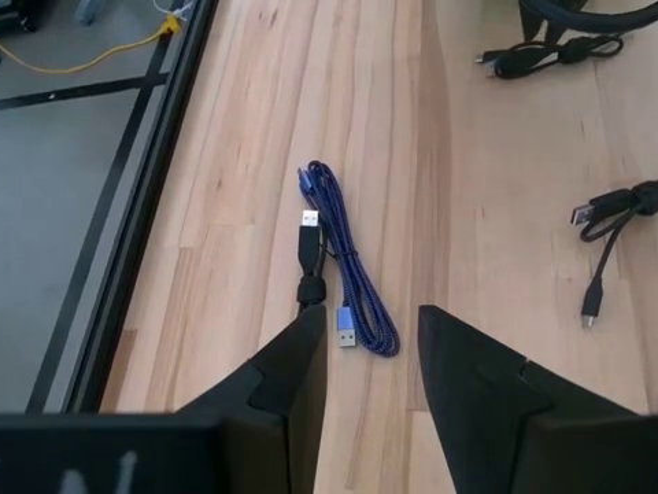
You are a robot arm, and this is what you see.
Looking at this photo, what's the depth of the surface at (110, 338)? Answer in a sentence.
In camera coordinates, the surface at (110, 338) has a depth of 374 mm.

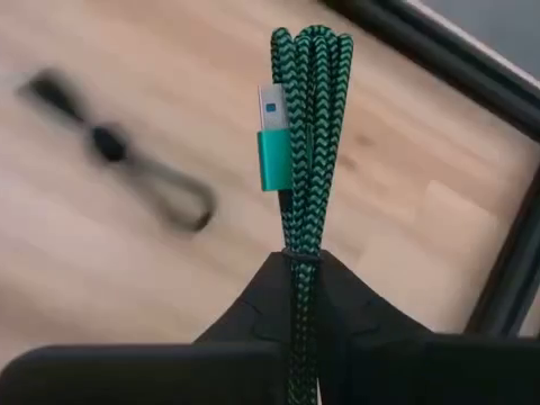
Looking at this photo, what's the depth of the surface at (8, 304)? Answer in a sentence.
In camera coordinates, the surface at (8, 304) has a depth of 211 mm.

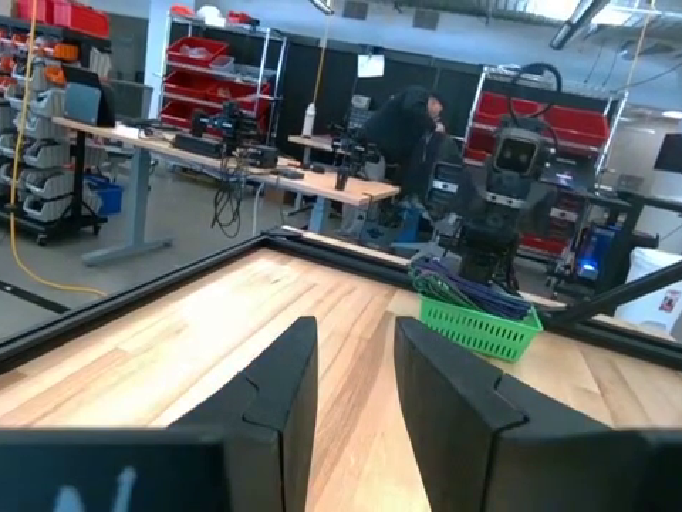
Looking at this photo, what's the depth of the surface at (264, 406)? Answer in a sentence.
In camera coordinates, the surface at (264, 406) has a depth of 64 mm.

